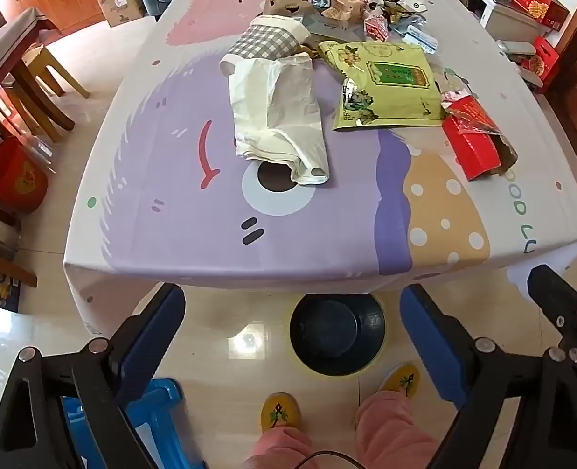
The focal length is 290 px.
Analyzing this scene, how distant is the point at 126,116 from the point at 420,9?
0.46 meters

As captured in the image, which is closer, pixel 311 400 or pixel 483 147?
pixel 483 147

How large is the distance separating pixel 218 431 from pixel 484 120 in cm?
108.2

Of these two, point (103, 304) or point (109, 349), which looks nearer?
point (109, 349)

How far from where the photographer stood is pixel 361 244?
251 millimetres

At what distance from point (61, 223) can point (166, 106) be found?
1191mm

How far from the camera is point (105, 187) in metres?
0.28

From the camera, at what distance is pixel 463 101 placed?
0.25 m

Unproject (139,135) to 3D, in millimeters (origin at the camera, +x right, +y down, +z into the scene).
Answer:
(-185, -118, 304)

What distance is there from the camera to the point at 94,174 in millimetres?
288

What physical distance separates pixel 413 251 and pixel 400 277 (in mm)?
27

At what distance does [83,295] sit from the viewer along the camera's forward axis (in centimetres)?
28.8

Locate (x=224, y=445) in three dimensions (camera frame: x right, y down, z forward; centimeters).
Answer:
(-22.4, 74.3, 78.0)

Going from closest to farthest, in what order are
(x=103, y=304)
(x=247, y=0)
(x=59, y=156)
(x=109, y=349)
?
(x=109, y=349) → (x=103, y=304) → (x=247, y=0) → (x=59, y=156)

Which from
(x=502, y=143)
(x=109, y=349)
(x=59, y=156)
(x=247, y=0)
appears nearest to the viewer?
(x=109, y=349)

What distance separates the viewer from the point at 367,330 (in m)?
0.81

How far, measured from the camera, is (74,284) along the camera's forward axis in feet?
0.90

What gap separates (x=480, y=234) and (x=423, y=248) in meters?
0.07

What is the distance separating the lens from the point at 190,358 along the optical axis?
0.88m

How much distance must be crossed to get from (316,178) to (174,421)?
3.305ft

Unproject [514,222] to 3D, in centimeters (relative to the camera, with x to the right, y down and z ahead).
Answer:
(25.7, -0.7, 25.2)

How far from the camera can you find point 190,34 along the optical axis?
0.38m

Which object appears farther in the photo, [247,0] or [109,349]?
[247,0]
